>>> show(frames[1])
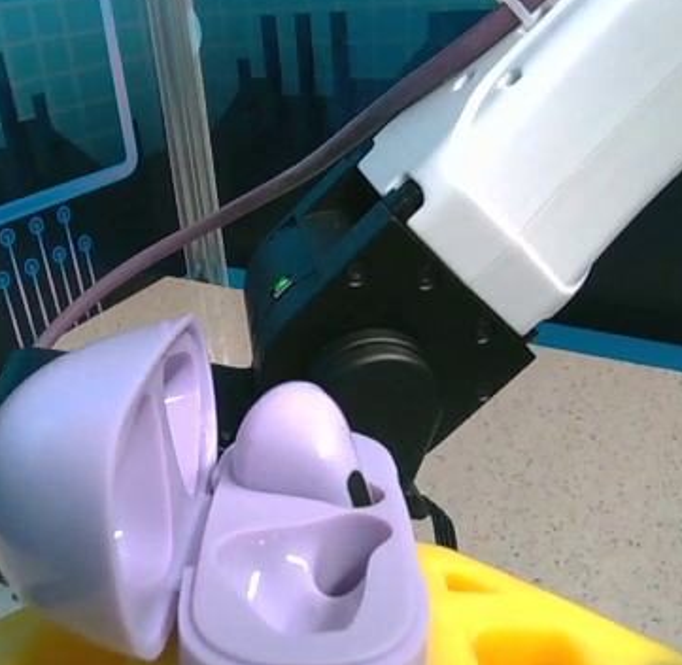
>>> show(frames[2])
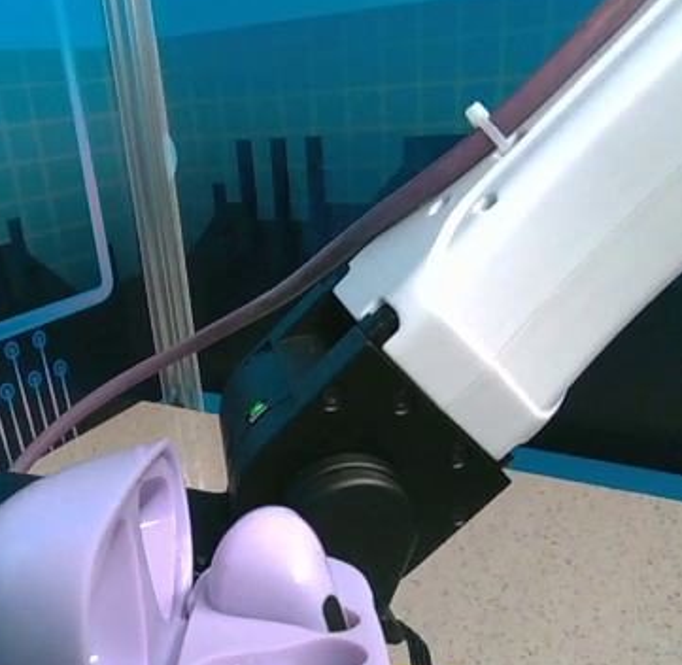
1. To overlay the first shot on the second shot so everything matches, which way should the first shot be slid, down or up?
Down.
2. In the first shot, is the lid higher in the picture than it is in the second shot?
Yes.
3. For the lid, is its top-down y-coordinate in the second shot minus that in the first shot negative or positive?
Positive.
